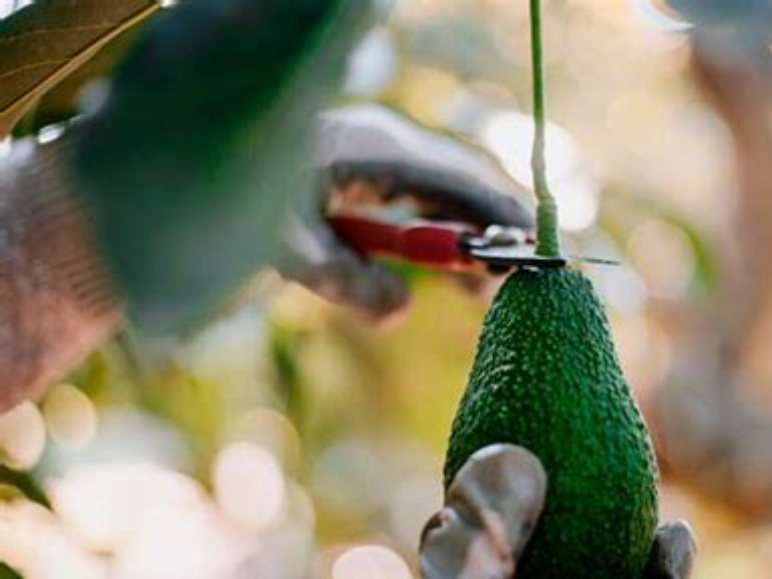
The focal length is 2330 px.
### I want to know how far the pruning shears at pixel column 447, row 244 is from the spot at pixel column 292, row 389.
In the real scene, the pruning shears at pixel column 447, row 244 and the spot at pixel column 292, row 389 are separated by 39.0 cm, point to point.

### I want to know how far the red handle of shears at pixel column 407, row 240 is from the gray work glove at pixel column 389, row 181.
In the real scene, the red handle of shears at pixel column 407, row 240 and the gray work glove at pixel column 389, row 181 are separated by 9.7 cm, point to point.

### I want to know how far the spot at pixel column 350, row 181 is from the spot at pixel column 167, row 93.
In the real scene, the spot at pixel column 350, row 181 and the spot at pixel column 167, row 93 are separated by 44.8 cm, point to point.

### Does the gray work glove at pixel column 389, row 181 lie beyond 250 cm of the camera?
No

